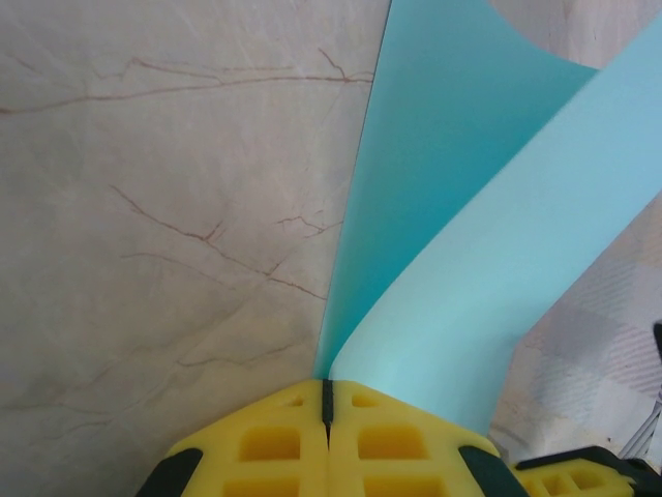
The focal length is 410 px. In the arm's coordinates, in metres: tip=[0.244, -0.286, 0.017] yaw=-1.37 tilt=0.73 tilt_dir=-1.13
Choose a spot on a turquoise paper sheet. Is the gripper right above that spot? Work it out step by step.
Turquoise paper sheet: at (432, 346)
Going straight down, the gripper lands at: (324, 400)
Error right in the picture ≈ 0.038 m
Error up in the picture ≈ 0.001 m
Picture right, in the arm's axes = (cos(yaw), sin(yaw)) = (cos(-1.37), sin(-1.37)) = (0.199, -0.980)
Picture up, in the arm's axes = (-sin(yaw), cos(yaw)) = (0.980, 0.199)
Move = error right × picture right + error up × picture up = 0.038 × (0.199, -0.980) + 0.001 × (0.980, 0.199) = (0.009, -0.037) m
Goal = tip + move = (0.244, -0.286) + (0.009, -0.037) = (0.253, -0.323) m
Length of the move = √(0.009² + (-0.037)²) = 0.038 m
Lined up (within 0.02 m)? 0.038 ≥ 0.02, so no
